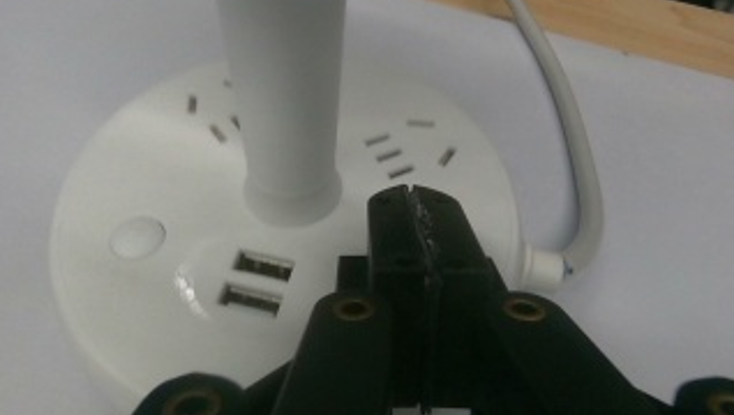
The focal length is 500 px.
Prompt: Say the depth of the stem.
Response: Estimated at 0.087 meters.

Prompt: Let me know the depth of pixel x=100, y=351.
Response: The depth is 0.100 meters.

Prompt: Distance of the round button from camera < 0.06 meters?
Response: Nope

